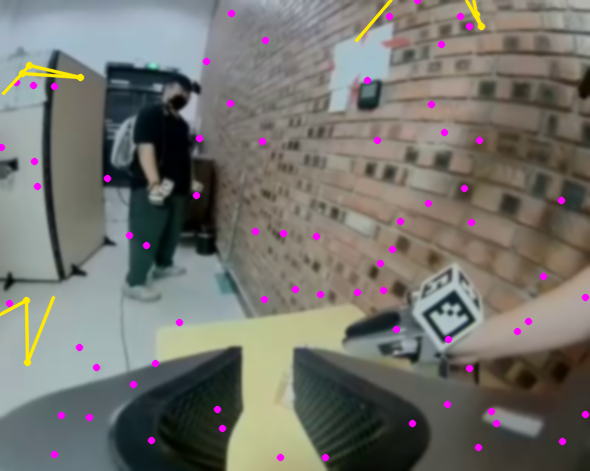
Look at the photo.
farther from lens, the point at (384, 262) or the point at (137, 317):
The point at (137, 317).
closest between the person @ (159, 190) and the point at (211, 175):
The person @ (159, 190).
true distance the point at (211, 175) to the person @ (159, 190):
1312 mm.
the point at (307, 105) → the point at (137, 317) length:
1679 mm.
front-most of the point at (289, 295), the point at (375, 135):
The point at (375, 135).
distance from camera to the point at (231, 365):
94 mm.
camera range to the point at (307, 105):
987 mm.
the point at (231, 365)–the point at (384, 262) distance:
641 mm.
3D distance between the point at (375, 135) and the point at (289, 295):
814 mm.
